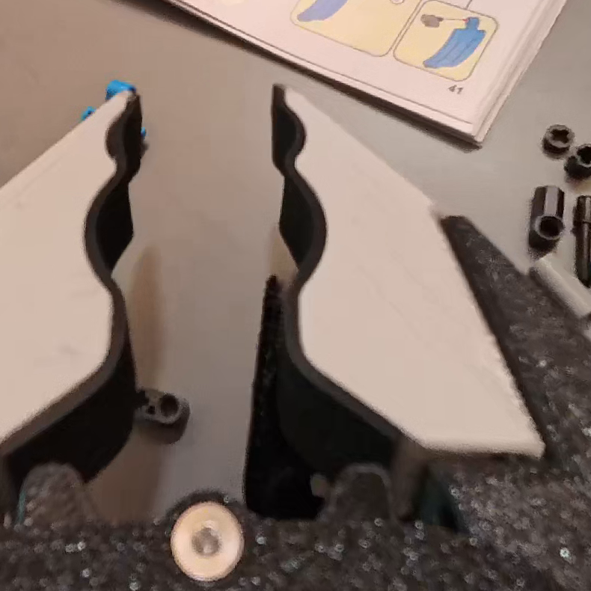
Euclidean the spot at column 492, row 45–the spot at column 157, row 205 (cm): 11.5
the spot at column 460, row 346 range from camera (cm): 8.0
sensor-to-spot at column 421, row 47 distance (cm): 18.5
camera depth of the spot at column 176, row 84 (cm): 19.4
which farther the spot at column 492, row 45 or the spot at column 462, row 283: spot at column 492, row 45
